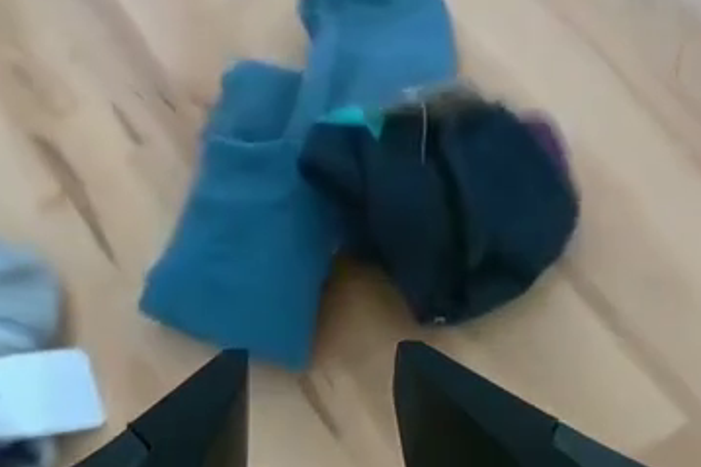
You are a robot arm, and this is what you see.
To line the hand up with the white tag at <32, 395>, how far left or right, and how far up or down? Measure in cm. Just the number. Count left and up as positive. [10.5, -7.7]
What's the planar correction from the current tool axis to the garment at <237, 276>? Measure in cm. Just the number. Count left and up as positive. [2.5, -3.1]
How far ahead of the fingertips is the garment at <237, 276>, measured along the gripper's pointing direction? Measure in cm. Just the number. 12.5
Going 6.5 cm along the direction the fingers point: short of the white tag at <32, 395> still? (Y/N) Y
